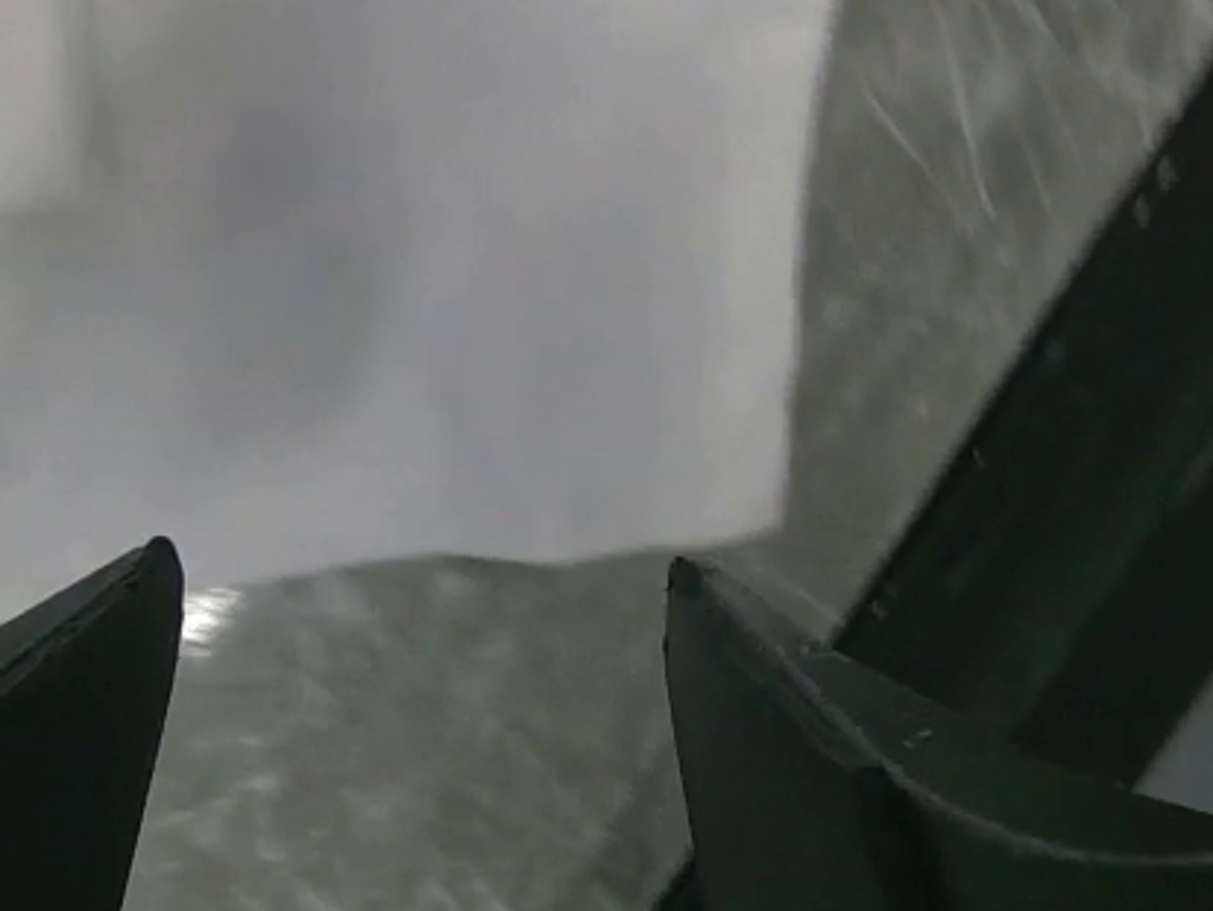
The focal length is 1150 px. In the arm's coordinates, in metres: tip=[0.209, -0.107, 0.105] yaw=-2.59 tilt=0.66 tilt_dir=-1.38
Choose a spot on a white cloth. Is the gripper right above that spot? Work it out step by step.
White cloth: pixel (256, 147)
Spot straight below the gripper: (313, 404)
Error right in the picture ≈ -0.011 m
Error up in the picture ≈ 0.053 m
Picture right, in the arm's axes = (cos(yaw), sin(yaw)) = (cos(-2.59), sin(-2.59)) = (-0.852, -0.524)
Picture up, in the arm's axes = (-sin(yaw), cos(yaw)) = (0.524, -0.852)
Move = error right × picture right + error up × picture up = -0.011 × (-0.852, -0.524) + 0.053 × (0.524, -0.852) = (0.037, -0.039) m
New position = tip + move = (0.209, -0.107) + (0.037, -0.039) = (0.246, -0.146) m
Distance to move = √(0.037² + (-0.039)²) = 0.054 m
Lined up (within 0.02 m)? 0.054 ≥ 0.02, so no
